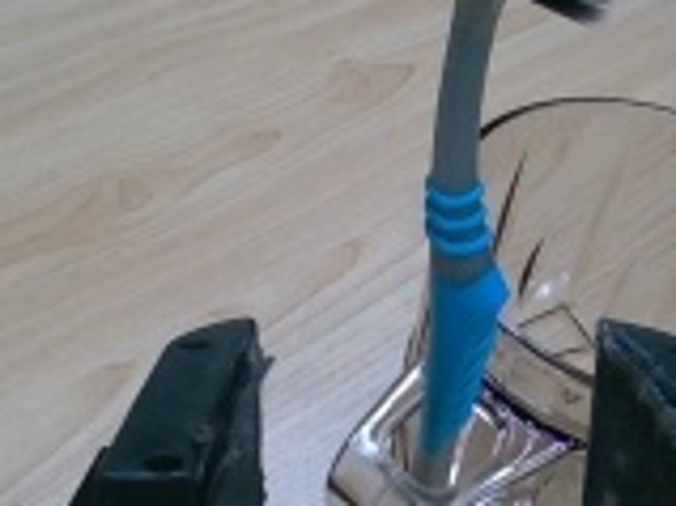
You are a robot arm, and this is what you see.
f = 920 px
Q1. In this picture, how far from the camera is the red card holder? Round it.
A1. I'd need a view that shows the red card holder, and this one doesn't.

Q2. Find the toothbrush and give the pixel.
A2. column 461, row 274

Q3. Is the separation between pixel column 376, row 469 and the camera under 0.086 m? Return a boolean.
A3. false

